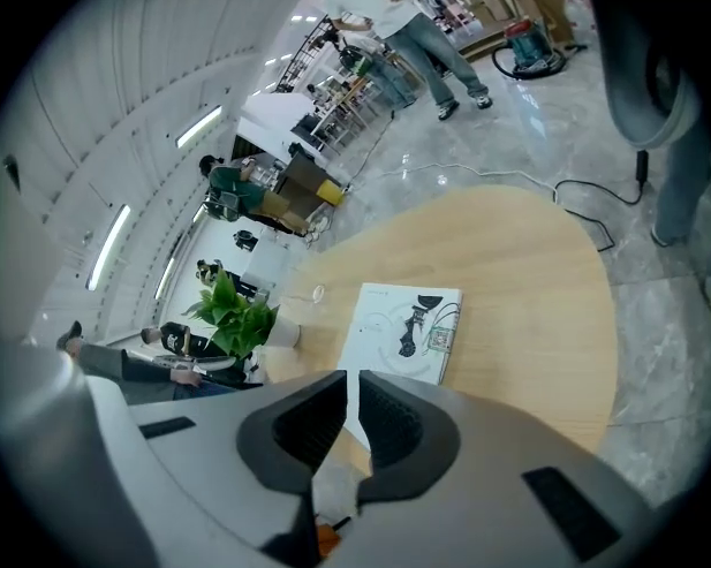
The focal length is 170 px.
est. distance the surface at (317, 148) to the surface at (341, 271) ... 182.5 inches
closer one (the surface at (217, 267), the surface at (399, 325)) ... The surface at (399, 325)
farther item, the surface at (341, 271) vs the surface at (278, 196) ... The surface at (278, 196)
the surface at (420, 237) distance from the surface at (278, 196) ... 75.4 inches
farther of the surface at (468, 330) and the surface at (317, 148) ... The surface at (317, 148)
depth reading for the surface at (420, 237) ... 11.1 inches
